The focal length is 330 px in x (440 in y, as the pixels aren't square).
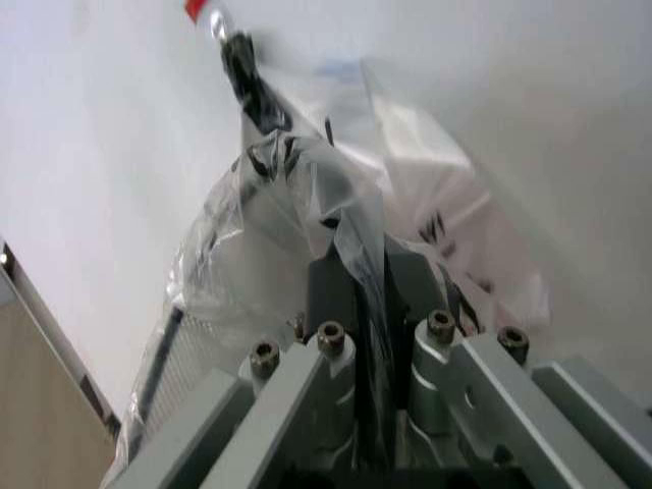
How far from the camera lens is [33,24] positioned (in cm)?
60.1

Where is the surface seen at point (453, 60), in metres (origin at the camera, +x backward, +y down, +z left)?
(-0.341, -0.144, -0.135)

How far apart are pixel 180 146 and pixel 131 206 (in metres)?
0.165

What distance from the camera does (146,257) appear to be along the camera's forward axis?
2.069ft

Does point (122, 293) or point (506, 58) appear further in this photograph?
point (122, 293)

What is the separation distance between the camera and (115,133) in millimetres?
580

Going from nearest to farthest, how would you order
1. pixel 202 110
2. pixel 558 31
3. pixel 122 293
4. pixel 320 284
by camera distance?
pixel 320 284 → pixel 558 31 → pixel 202 110 → pixel 122 293

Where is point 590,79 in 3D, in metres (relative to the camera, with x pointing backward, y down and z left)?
(-0.300, -0.115, -0.244)

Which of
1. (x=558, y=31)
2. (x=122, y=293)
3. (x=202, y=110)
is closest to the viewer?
(x=558, y=31)

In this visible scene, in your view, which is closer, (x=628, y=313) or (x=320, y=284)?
(x=320, y=284)

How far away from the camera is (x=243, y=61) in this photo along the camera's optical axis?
1.359 ft

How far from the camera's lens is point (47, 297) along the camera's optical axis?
840 mm

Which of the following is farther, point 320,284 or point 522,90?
point 522,90

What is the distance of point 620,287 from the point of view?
327mm

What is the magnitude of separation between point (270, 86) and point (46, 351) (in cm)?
202.9

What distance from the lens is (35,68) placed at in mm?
627

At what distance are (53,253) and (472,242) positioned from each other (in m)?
0.893

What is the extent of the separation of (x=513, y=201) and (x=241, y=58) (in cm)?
34.1

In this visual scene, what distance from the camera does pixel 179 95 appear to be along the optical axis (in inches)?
19.71

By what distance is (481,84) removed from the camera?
0.336 m

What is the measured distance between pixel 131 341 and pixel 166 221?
27.7 cm

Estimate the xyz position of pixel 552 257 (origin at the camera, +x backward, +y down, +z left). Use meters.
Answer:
(-0.344, 0.008, -0.240)

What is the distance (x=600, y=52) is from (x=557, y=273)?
16.0 cm
